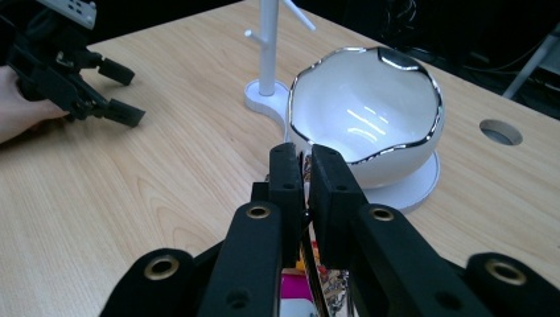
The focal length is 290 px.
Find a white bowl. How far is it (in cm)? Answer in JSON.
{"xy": [366, 103], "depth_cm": 31.3}
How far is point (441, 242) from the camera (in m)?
0.258
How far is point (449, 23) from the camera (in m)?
1.531
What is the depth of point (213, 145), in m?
0.328
